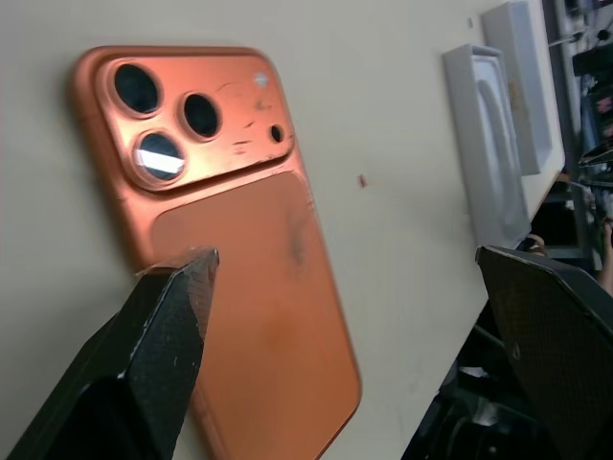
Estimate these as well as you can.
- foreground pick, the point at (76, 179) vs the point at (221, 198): The point at (76, 179).
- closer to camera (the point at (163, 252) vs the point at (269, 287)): The point at (163, 252).
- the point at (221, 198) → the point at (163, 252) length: 27 mm.
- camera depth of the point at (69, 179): 97 mm.
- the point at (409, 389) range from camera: 229 mm.
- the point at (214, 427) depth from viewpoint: 110 mm.
